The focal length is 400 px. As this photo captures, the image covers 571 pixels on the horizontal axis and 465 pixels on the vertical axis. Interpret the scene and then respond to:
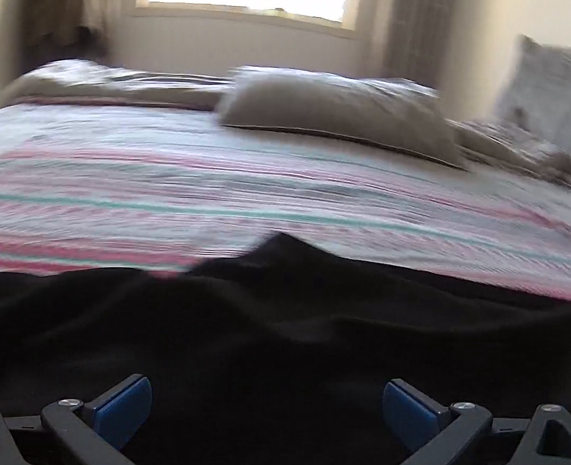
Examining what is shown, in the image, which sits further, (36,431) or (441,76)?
(441,76)

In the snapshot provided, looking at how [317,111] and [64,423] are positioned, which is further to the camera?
[317,111]

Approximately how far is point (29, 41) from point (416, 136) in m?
1.91

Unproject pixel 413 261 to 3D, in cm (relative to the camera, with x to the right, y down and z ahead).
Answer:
(13.4, 2.8, 40.1)

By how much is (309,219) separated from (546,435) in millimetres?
382

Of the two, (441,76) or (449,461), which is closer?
(449,461)

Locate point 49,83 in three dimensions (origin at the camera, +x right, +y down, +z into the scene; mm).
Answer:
(-701, -478, 995)

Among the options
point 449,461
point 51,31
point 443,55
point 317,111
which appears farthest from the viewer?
point 443,55

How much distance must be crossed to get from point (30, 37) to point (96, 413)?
2222 millimetres

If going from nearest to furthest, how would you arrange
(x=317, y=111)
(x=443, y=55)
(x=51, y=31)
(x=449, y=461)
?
(x=449, y=461) → (x=317, y=111) → (x=51, y=31) → (x=443, y=55)

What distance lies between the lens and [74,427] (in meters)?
0.07

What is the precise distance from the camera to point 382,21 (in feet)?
7.44

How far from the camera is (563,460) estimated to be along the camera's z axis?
0.06m

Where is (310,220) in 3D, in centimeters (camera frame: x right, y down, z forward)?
(2.8, -1.4, 45.0)

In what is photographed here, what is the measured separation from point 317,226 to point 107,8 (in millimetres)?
2241

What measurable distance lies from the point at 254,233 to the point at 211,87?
81.4 centimetres

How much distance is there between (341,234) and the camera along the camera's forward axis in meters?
0.43

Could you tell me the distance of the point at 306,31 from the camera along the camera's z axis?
229.9 centimetres

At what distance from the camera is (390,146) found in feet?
3.17

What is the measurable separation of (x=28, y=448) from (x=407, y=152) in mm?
994

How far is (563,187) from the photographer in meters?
1.06

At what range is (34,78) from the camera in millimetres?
990

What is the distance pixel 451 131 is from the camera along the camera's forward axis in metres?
0.97
